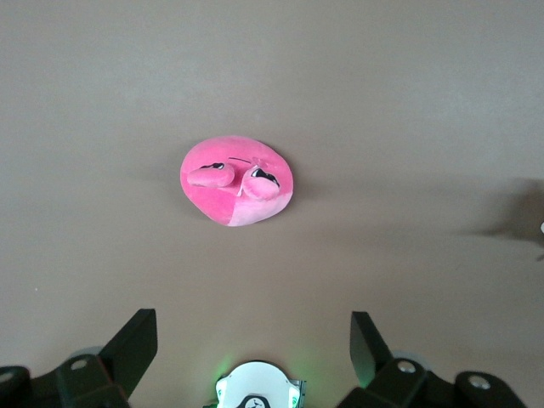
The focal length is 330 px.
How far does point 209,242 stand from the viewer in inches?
25.49

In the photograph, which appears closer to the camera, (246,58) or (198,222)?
(246,58)

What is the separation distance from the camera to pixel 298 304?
0.67 metres

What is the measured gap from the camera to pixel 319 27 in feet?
1.79

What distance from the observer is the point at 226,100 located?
0.58 m

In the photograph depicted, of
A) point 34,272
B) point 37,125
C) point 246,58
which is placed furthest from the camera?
point 34,272

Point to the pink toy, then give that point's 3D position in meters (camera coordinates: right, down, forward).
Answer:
(233, 192), at (-0.059, -0.022, 0.472)

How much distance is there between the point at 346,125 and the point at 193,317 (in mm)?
491

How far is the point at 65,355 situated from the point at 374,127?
0.82m

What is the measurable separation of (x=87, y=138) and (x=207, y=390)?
0.59 metres

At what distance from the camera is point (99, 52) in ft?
1.88

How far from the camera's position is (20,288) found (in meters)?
0.70

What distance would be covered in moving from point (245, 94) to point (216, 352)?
0.53 meters

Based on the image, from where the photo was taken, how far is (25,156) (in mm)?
627

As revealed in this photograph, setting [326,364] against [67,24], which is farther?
[326,364]

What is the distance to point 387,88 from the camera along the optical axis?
56.1cm

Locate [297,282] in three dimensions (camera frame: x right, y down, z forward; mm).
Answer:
(47, 149, 657)

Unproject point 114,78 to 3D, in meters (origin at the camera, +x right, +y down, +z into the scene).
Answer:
(-0.285, -0.230, 0.583)
